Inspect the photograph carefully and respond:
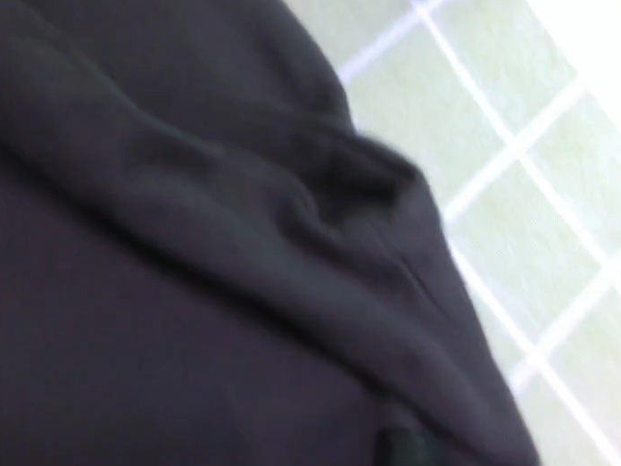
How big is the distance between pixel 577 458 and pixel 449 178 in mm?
91

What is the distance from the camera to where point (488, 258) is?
0.243 meters

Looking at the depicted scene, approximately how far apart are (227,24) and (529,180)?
0.107 meters

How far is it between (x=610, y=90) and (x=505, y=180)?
0.056 metres

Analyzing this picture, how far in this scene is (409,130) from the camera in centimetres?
23.8

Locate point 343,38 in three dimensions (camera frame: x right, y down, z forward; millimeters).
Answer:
(9, -55, 233)

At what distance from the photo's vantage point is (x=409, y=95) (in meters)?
0.240

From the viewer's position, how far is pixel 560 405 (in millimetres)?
244

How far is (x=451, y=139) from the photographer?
9.62 inches

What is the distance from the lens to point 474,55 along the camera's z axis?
0.254 m

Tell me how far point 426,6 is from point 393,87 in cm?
2.9

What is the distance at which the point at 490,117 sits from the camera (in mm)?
252

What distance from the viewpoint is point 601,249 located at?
262mm

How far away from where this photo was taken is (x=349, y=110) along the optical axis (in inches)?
9.07

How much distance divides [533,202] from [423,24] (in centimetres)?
6.3

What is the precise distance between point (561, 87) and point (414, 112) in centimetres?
5.7

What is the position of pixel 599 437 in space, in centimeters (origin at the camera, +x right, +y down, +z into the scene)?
(8.7, 6.2, 24.8)

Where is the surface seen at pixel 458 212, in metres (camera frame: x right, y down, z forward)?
(0.043, -0.006, 0.241)
